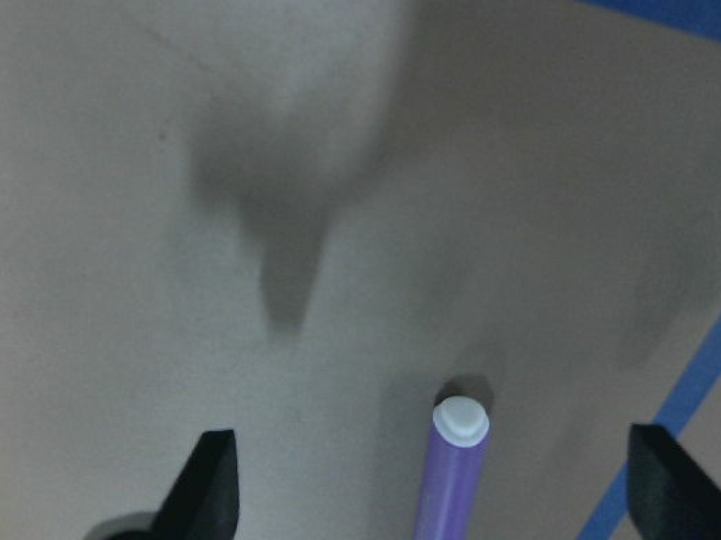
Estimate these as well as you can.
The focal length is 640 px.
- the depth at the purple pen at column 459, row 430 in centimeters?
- 16.8 cm.
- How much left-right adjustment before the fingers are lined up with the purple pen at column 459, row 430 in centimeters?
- Right 0.9 cm.
